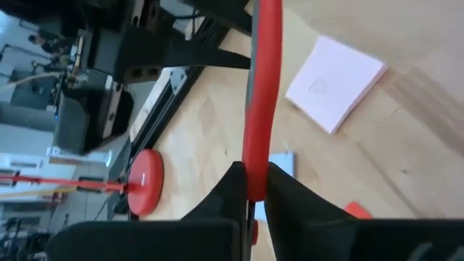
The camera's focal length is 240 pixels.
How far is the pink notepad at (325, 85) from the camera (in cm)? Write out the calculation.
Physical size ≈ 7.4 cm
Opposite edges: (304, 111), (355, 50)
Apparent size = sqrt((355 - 304)^2 + (111 - 50)^2) = 80 px
Distance = focal length * physical size / apparent size = 240 * 7.4 / 80 = 22.2 cm
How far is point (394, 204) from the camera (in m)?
0.18
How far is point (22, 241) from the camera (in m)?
4.33
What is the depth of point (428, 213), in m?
0.16
